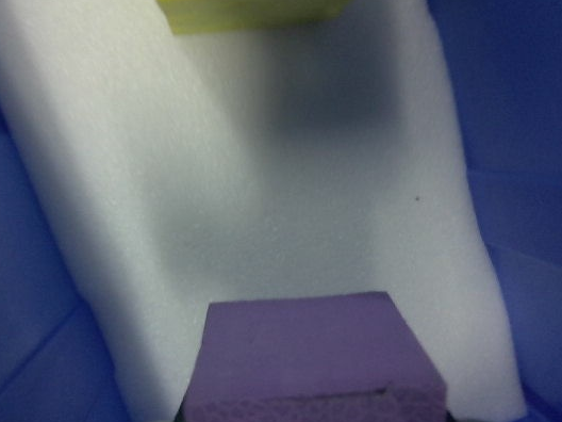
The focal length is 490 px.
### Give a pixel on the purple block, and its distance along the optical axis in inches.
x=314, y=387, 4.2 inches

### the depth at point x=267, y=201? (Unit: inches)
That's 8.2 inches.

